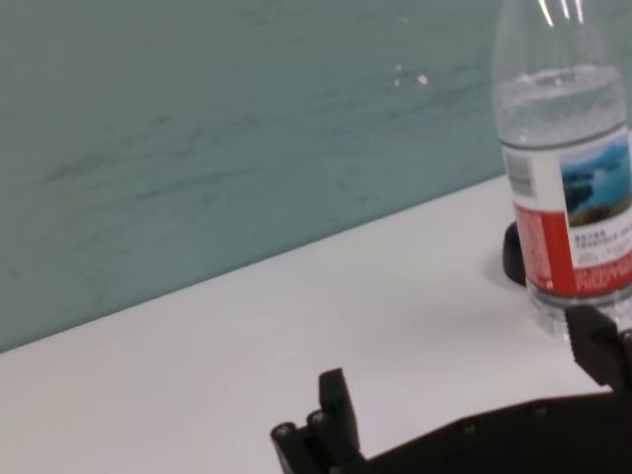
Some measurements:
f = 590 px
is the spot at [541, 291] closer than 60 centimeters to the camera yes
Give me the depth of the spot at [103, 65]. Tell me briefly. About 51.9 centimeters from the camera.
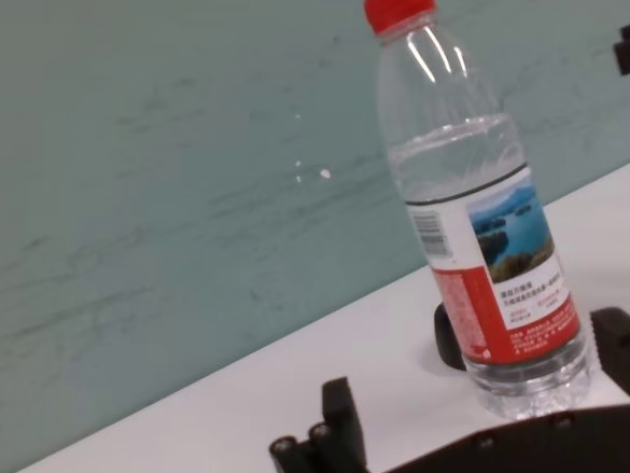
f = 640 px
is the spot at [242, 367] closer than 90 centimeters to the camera yes
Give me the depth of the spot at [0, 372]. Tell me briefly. About 52.1 centimeters from the camera.
